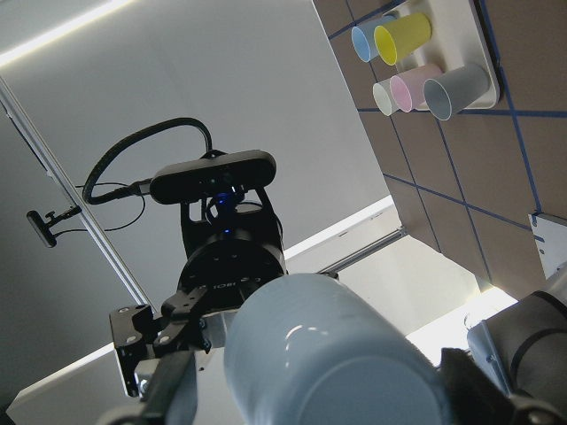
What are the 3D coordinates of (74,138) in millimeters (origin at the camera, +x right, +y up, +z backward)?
(-1060, 381, -2074)

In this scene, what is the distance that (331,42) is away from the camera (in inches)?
49.40

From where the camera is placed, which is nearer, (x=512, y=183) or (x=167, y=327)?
(x=167, y=327)

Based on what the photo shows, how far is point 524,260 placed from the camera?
86.6 cm

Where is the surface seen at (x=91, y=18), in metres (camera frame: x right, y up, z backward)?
(-0.903, 0.917, -1.916)

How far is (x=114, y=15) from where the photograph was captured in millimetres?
1928

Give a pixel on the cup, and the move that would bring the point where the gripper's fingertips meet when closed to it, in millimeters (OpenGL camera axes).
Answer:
[329,363], offset (2, 11, 31)

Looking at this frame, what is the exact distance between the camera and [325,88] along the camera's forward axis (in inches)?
86.20

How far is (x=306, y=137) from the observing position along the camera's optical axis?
2.262 m

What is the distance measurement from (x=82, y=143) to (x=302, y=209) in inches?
47.95

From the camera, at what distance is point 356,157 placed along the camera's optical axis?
234.2cm

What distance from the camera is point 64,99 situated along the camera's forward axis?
2.010 meters

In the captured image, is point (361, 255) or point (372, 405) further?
point (361, 255)

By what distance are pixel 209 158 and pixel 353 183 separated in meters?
2.130

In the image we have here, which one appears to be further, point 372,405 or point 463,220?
point 463,220

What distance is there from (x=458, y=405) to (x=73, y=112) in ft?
7.453

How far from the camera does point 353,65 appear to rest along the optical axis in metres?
1.193

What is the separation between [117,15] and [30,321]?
1682 millimetres
